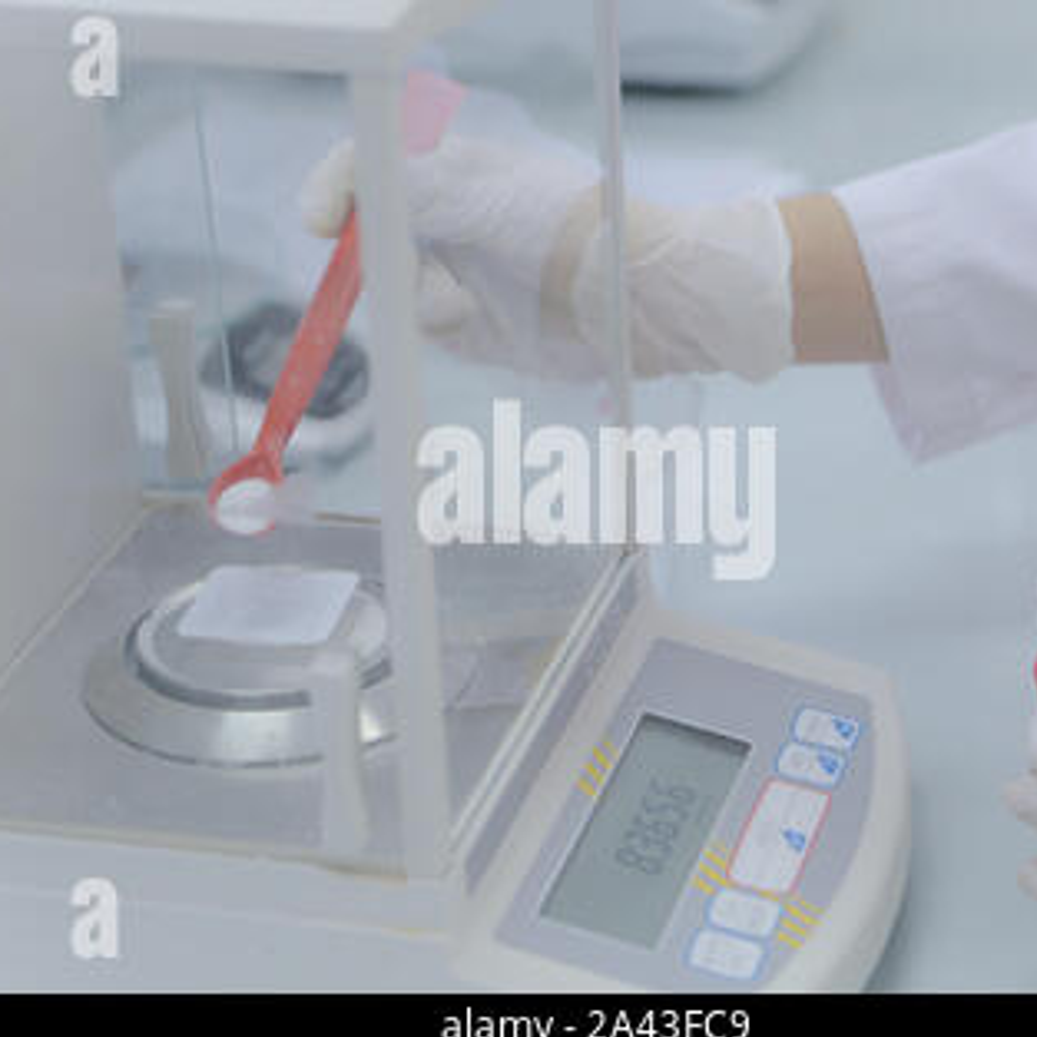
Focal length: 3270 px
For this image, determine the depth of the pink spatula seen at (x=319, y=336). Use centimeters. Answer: 102.1 cm.
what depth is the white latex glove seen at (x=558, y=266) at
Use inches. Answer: 44.4 in.
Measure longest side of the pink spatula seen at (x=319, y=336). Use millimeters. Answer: 158 mm.
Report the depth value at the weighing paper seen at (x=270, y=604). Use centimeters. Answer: 107.9 cm.
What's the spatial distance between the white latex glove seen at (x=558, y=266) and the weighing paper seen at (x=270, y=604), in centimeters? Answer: 15.7 cm.
